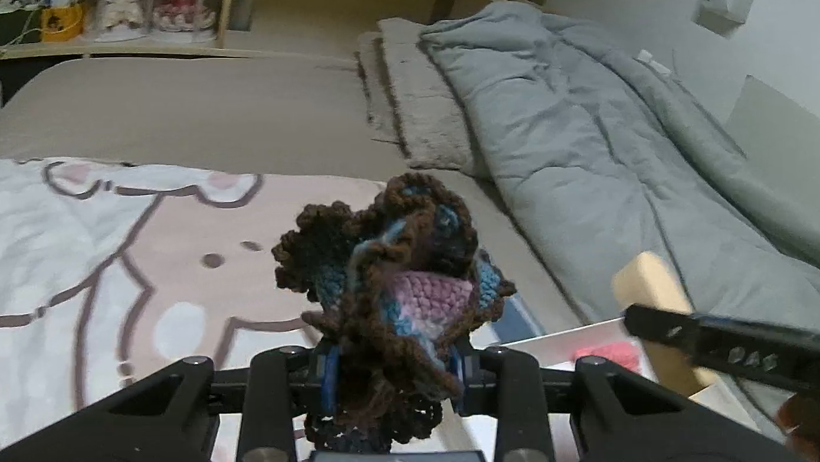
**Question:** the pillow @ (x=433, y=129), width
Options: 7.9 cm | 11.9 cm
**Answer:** 11.9 cm

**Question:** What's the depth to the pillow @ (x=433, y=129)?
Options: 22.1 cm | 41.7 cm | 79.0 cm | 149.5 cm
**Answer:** 79.0 cm

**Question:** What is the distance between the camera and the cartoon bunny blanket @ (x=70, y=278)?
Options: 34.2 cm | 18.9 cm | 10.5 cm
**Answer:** 34.2 cm

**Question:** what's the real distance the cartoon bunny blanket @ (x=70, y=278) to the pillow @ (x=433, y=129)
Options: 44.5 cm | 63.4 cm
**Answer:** 63.4 cm

